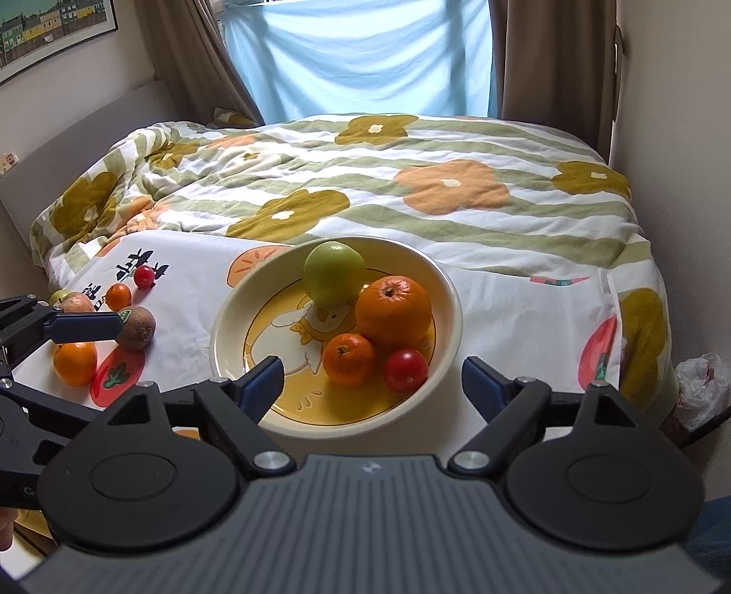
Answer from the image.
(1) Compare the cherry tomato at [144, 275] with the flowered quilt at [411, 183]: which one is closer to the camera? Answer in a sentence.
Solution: Between the cherry tomato at [144, 275] and the flowered quilt at [411, 183], the one closer to the camera is the cherry tomato.
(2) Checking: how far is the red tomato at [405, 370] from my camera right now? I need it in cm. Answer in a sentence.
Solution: In this image, the depth of the red tomato at [405, 370] is roughly 21.5 cm.
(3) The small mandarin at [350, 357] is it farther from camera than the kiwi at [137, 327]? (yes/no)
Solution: No.
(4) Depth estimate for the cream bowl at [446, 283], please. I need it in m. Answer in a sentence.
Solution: From the viewpoint of this photo, the cream bowl at [446, 283] is 0.262 m away.
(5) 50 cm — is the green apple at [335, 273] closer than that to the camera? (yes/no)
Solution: Yes.
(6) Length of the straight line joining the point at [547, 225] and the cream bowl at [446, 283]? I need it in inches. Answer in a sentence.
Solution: The distance separating the point at [547, 225] and the cream bowl at [446, 283] is roughly 19.3 in.
